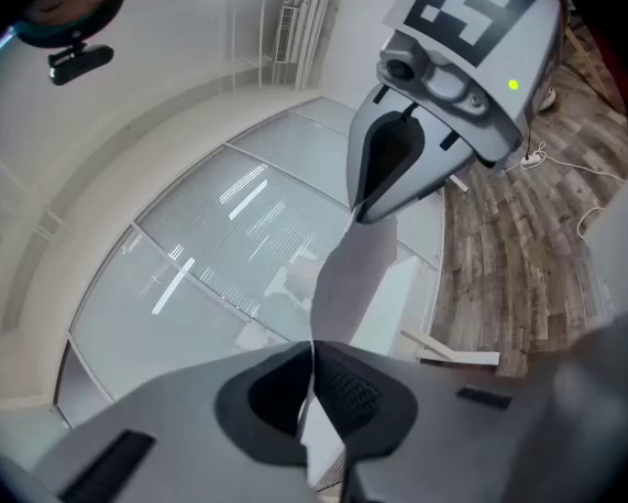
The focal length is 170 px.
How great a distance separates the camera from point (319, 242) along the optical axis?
103.5 cm

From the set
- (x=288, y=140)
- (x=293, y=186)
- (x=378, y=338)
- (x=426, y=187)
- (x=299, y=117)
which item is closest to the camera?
(x=426, y=187)

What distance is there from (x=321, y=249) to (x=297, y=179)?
0.560m

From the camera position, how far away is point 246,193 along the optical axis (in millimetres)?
1043

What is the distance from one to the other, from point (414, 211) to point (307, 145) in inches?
44.00

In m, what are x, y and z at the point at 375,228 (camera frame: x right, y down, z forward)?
(0.063, -0.024, 0.166)

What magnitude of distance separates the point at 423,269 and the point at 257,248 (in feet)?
4.033

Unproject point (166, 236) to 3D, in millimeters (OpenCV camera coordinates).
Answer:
(-909, -108, 824)

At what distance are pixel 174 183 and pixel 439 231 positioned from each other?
225.3 cm

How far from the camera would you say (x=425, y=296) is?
3.589ft

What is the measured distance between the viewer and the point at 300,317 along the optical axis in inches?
33.76

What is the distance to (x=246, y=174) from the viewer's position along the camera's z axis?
43.27 inches

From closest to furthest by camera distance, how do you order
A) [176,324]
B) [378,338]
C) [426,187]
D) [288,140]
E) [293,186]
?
[426,187]
[378,338]
[176,324]
[293,186]
[288,140]

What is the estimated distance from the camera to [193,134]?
44.48 inches

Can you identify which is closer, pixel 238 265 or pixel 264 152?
pixel 238 265

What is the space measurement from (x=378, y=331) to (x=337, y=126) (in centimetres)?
200.1

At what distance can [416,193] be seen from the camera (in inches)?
3.97

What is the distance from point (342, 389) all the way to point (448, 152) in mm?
144

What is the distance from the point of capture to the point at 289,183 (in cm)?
114.6

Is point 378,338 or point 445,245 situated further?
point 445,245

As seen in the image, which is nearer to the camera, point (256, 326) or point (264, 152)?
point (256, 326)

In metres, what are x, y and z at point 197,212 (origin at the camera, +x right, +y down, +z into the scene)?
(-0.741, -0.255, 0.921)

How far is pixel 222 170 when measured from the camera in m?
1.071
